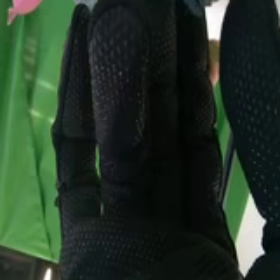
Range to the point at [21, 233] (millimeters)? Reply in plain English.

From the lens, the point at [21, 233] is about 1327 millimeters away.

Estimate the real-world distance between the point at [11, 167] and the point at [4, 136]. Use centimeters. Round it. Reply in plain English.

The direct distance between the point at [11, 167] and the point at [4, 136] works out to 12 centimeters.

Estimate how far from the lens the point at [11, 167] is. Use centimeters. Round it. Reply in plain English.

From the viewpoint of this photo, the point at [11, 167] is 124 centimeters away.

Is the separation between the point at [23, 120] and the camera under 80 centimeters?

no

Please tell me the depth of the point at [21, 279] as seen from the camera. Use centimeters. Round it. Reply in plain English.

In this image, the depth of the point at [21, 279] is roughly 213 centimeters.

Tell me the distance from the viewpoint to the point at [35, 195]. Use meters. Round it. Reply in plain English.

The point at [35, 195] sits 1.31 meters from the camera.

